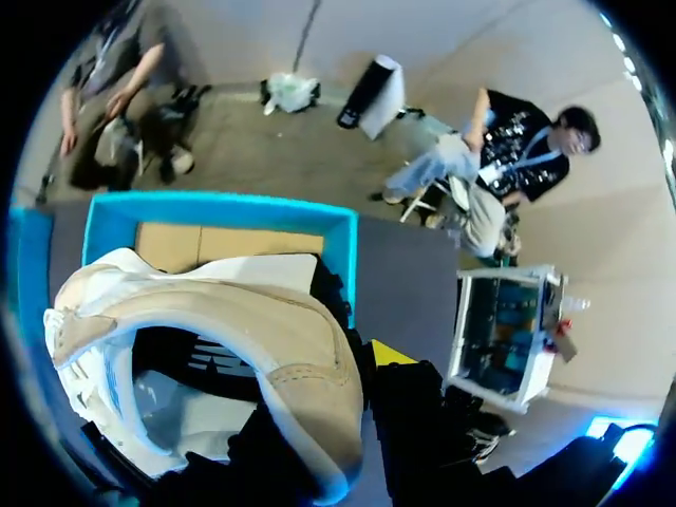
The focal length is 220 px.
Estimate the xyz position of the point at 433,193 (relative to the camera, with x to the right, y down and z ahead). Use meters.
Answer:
(0.501, -0.410, 1.279)

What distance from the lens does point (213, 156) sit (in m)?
0.983

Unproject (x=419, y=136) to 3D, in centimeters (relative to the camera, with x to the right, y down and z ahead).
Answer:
(53.1, -97.8, 152.1)

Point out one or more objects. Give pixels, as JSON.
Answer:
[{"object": "shoe", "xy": [211, 329]}]

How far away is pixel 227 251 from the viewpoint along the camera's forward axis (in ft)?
1.038

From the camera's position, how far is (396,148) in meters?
1.414

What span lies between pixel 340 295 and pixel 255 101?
1484 millimetres

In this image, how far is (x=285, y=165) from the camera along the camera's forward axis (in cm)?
113.0

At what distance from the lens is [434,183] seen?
108.4 centimetres

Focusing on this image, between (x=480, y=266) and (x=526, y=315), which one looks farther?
(x=480, y=266)

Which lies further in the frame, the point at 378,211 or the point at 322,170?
the point at 378,211

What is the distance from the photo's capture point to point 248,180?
3.452 feet

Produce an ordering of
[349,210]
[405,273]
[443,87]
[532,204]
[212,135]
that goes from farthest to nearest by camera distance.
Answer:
[532,204] > [443,87] > [212,135] > [405,273] > [349,210]

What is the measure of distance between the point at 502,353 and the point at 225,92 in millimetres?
2419

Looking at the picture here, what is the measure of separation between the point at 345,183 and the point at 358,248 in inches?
37.08

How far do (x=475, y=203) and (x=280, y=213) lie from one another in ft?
3.338

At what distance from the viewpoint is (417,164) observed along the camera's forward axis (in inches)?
34.13

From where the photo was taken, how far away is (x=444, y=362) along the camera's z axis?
1.515 feet
